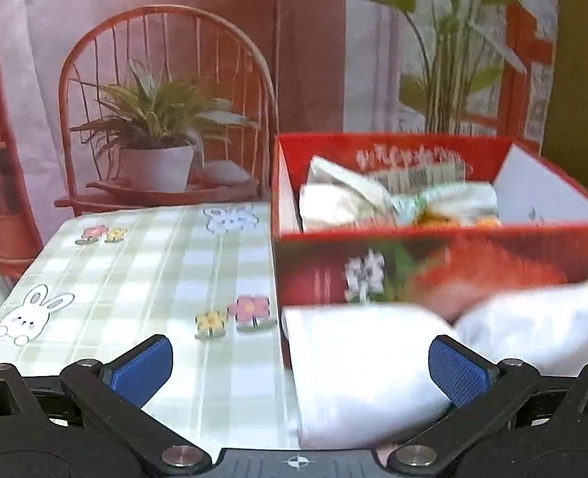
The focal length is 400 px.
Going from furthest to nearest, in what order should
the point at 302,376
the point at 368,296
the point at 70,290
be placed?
the point at 70,290
the point at 368,296
the point at 302,376

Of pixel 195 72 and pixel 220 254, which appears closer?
pixel 220 254

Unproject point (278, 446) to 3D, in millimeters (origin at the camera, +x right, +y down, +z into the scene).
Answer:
(-11, 141, 244)

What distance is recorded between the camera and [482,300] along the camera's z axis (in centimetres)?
27.2

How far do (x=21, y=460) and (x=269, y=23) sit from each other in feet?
2.003

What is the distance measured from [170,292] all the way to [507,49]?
0.625 meters

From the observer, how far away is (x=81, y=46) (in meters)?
0.539

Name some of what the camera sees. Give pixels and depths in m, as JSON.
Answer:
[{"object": "green checked cloth", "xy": [136, 269], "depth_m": 0.427}, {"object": "white folded cloth", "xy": [371, 364], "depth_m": 0.224}, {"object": "red box", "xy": [445, 258], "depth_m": 0.253}]

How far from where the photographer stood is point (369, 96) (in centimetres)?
59.6

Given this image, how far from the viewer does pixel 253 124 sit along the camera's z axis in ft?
2.045

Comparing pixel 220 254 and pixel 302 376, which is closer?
pixel 302 376

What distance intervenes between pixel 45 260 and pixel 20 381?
1.492 ft

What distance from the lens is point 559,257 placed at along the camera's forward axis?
0.834ft

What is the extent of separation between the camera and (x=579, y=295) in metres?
0.237

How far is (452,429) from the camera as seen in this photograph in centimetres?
6.5

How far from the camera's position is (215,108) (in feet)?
1.998

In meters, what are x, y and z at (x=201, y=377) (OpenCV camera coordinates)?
(-0.074, 0.110, 0.297)

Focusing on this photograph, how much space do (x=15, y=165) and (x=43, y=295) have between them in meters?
0.432
